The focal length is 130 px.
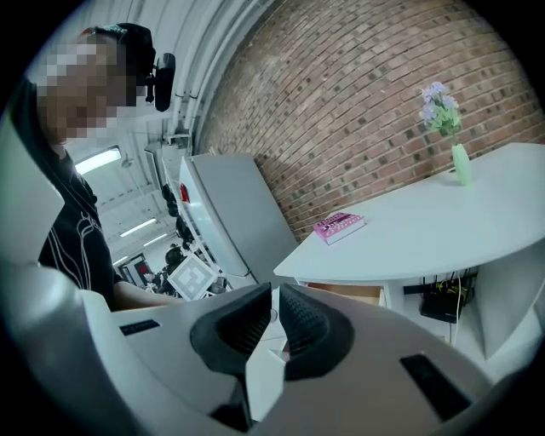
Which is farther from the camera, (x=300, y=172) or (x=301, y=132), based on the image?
(x=300, y=172)

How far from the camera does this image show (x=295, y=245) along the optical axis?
3.713 ft

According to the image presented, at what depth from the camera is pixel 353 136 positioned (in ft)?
1.967

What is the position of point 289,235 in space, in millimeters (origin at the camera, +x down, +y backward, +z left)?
(148, -1116, -147)

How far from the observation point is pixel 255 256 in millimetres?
864

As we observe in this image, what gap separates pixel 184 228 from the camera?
127.0cm

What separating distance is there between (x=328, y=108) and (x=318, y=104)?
0.072 meters

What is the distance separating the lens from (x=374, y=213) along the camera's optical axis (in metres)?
0.470

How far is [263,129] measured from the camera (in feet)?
3.224

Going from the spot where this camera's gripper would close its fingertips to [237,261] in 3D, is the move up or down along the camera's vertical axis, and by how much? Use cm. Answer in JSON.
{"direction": "down", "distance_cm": 21.7}

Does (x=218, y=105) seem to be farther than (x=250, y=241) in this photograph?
Yes

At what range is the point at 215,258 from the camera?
42.90 inches

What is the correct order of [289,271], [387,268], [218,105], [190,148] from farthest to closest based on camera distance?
[190,148], [218,105], [289,271], [387,268]

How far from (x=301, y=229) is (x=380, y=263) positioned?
3.038 ft

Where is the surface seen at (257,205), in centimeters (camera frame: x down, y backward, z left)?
(-10.1, -99.0, 12.2)

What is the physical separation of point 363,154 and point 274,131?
684 millimetres

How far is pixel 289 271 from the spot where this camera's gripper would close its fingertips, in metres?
0.350

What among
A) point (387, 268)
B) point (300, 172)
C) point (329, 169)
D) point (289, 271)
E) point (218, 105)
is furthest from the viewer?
point (218, 105)

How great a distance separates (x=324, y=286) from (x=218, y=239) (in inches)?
26.75

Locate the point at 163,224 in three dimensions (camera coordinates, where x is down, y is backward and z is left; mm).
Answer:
(218, -4015, 4136)

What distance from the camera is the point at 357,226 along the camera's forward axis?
16.44 inches

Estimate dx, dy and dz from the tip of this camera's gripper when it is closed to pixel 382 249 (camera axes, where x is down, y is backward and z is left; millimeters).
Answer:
(22, -151, -278)

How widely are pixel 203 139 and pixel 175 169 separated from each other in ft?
2.836

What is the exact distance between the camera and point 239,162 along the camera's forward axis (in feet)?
3.264

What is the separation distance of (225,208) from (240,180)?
273mm

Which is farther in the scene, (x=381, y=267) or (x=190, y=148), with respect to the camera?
(x=190, y=148)

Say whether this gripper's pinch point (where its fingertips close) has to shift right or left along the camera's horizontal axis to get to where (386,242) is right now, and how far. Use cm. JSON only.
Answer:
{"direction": "right", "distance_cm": 30.3}
